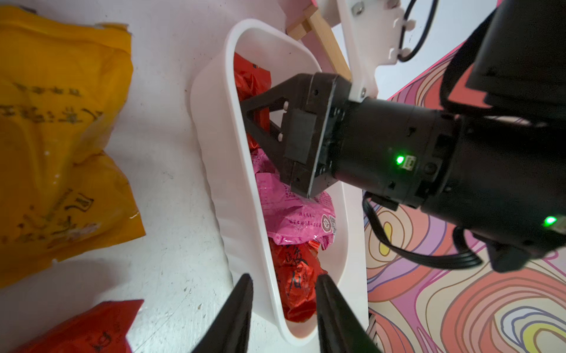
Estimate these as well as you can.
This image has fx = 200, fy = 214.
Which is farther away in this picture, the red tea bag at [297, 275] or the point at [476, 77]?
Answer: red tea bag at [297, 275]
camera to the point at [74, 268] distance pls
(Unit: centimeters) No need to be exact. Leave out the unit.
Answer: 10
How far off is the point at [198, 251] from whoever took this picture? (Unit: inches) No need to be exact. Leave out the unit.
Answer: 6
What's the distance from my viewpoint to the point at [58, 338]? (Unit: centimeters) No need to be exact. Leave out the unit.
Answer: 9
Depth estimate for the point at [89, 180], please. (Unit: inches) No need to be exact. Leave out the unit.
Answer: 3
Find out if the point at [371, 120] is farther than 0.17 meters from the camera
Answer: nope
